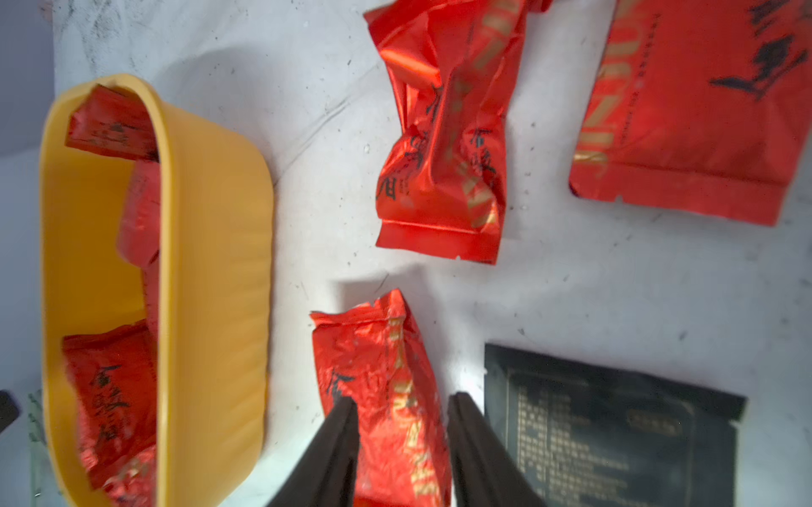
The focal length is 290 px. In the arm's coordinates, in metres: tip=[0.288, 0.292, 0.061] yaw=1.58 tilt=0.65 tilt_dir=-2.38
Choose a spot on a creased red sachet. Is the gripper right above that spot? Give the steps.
Creased red sachet: pixel (449, 46)
Spot straight below the gripper: (438, 371)
Gap right in the picture ≈ 0.013 m
Gap up in the picture ≈ 0.114 m
Picture right, in the arm's axes = (cos(yaw), sin(yaw)) = (cos(1.58), sin(1.58)) = (-0.009, 1.000)
Picture up, in the arm's axes = (-sin(yaw), cos(yaw)) = (-1.000, -0.009)
Move = gap right × picture right + gap up × picture up = 0.013 × (-0.009, 1.000) + 0.114 × (-1.000, -0.009) = (-0.114, 0.012) m
New position = tip + move = (0.288, 0.292) + (-0.114, 0.012) = (0.174, 0.304) m
Length of the move = √((-0.114)² + 0.012²) = 0.115 m
Lined up (within 0.02 m)? 0.115 ≥ 0.02, so no
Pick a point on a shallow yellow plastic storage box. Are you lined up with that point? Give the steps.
Shallow yellow plastic storage box: pixel (215, 178)
Spot straight below the gripper: (438, 371)
Gap right in the picture ≈ -0.099 m
Gap up in the picture ≈ 0.081 m
Picture right, in the arm's axes = (cos(yaw), sin(yaw)) = (cos(1.58), sin(1.58)) = (-0.009, 1.000)
Picture up, in the arm's axes = (-sin(yaw), cos(yaw)) = (-1.000, -0.009)
Move = gap right × picture right + gap up × picture up = -0.099 × (-0.009, 1.000) + 0.081 × (-1.000, -0.009) = (-0.080, -0.100) m
New position = tip + move = (0.288, 0.292) + (-0.080, -0.100) = (0.208, 0.192) m
Length of the move = √((-0.080)² + (-0.100)²) = 0.128 m
Lined up (within 0.02 m)? 0.128 ≥ 0.02, so no
